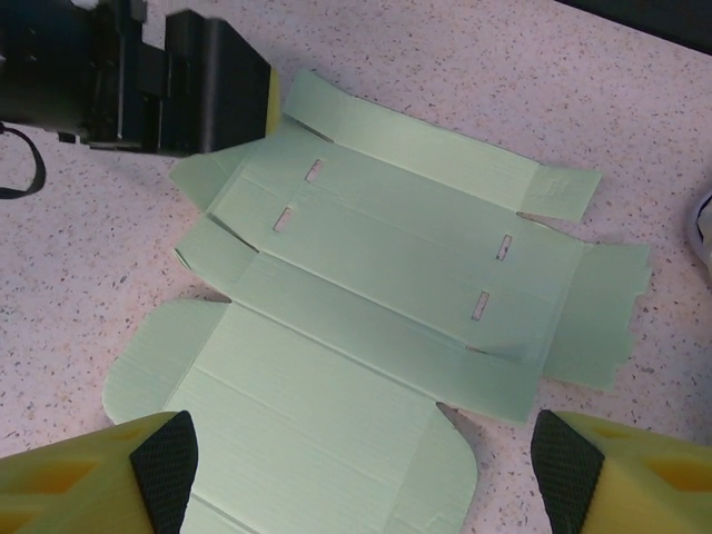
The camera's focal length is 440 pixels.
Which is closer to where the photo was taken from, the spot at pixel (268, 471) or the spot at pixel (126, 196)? spot at pixel (268, 471)
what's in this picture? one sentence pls A pale green, die-cut cardboard box blank lies unfolded on a speckled pinkish surface, with two yellow gripper fingers with dark pads at the bottom corners and a black device with a yellow edge at the top left.
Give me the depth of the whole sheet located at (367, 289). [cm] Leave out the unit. 28
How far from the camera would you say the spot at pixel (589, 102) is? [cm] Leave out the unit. 34
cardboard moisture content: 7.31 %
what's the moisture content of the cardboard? 7.31 %
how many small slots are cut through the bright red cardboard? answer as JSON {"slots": 4, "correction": "the cardboard is pale green, not bright red"}
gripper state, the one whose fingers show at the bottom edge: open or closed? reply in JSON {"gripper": "open"}
